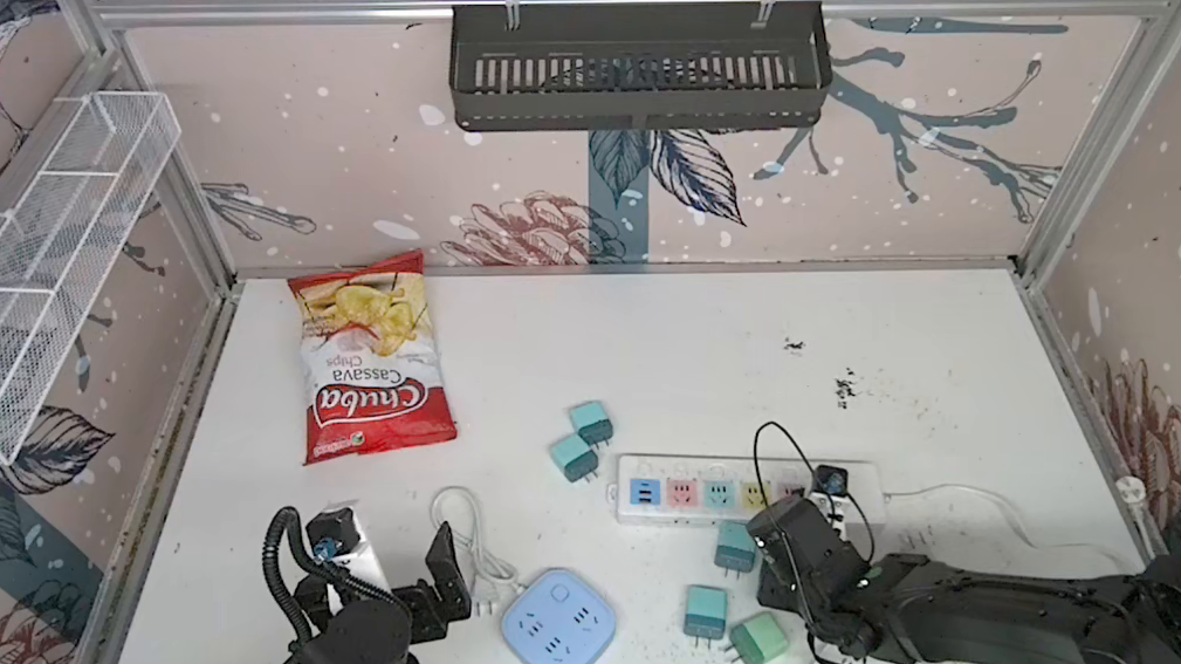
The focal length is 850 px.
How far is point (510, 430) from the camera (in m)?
1.05
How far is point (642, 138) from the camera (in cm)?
112.5
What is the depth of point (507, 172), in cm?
115.4
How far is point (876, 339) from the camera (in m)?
1.15
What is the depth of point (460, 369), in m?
1.12
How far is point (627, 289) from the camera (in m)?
1.23
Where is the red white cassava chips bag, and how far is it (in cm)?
(373, 381), 106.3 cm
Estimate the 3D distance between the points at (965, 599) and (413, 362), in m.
0.71
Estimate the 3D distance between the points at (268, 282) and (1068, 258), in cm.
114.7
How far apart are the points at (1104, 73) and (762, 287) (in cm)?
49.2
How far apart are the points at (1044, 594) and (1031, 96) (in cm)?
75.0
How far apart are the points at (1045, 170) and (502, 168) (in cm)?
73.6
